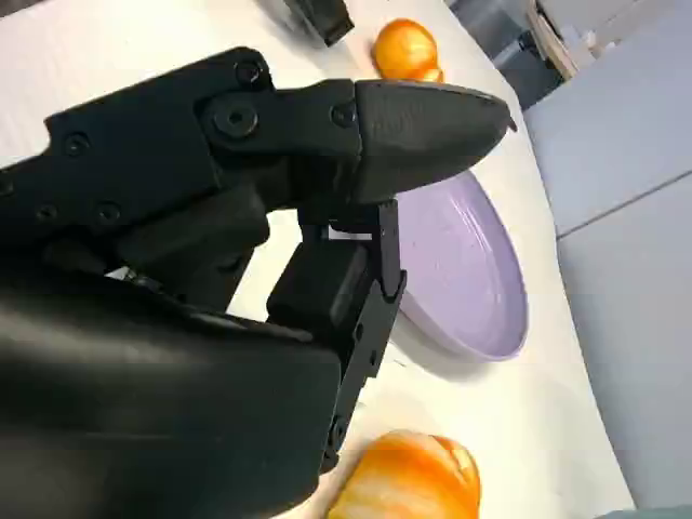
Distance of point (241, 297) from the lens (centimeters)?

19.8

